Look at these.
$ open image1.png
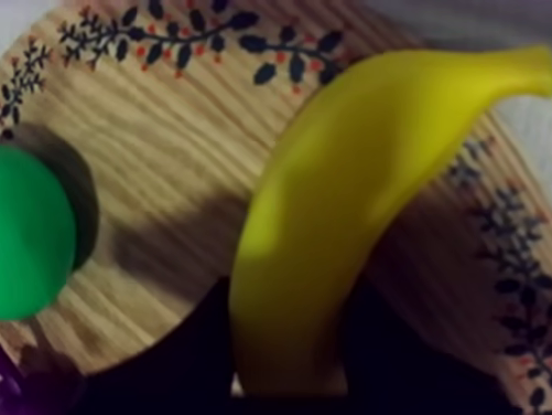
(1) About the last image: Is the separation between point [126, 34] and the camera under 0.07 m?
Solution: no
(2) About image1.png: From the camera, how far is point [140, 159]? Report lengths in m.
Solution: 0.144
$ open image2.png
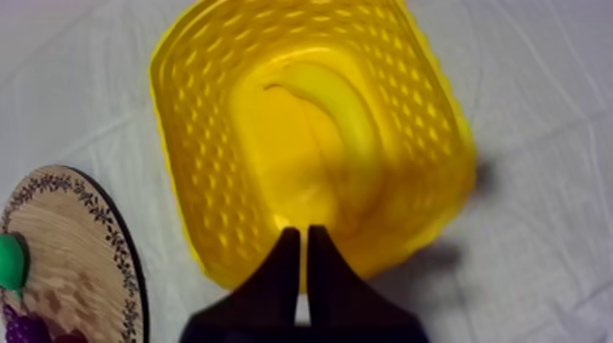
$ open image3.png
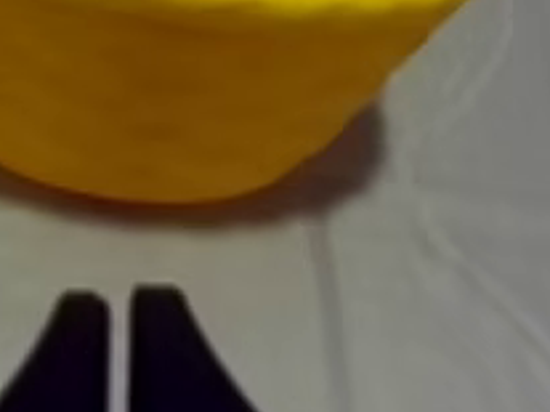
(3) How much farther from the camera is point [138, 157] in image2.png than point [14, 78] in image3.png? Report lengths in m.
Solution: 0.068
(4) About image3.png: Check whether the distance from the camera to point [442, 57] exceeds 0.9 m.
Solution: no
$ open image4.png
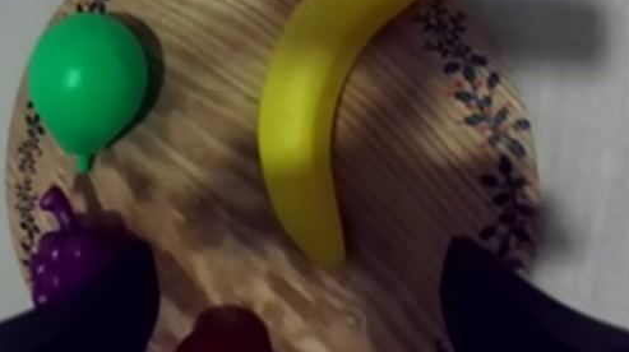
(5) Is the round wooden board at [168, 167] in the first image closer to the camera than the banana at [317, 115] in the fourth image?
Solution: yes
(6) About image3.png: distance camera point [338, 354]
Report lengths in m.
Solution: 0.322
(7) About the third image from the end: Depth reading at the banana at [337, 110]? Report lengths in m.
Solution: 0.308
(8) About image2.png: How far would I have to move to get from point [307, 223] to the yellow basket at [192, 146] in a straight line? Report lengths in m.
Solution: 0.116
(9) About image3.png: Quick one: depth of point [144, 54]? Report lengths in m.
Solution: 0.254
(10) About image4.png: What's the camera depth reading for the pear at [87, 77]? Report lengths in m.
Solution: 0.203
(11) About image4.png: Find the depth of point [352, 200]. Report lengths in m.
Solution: 0.228
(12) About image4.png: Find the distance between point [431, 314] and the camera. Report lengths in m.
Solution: 0.218
